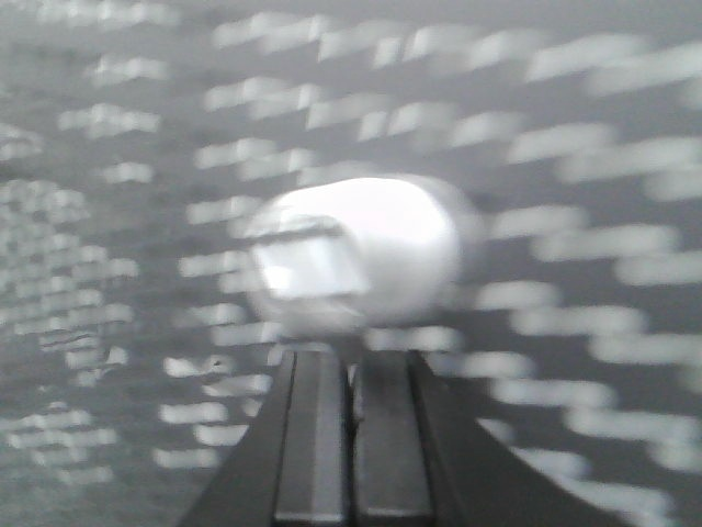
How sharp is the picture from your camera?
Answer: It is quite blurry, with the shapes looking smeared and soft.
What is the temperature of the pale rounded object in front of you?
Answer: I can't tell its temperature from a photo.
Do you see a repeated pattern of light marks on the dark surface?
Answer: Yes, rows of light marks repeat across the dark surface.
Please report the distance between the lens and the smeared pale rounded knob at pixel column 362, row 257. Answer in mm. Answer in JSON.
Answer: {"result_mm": 109}
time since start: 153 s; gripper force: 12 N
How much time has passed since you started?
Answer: 153 s
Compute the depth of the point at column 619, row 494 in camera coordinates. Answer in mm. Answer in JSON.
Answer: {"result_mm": 128}
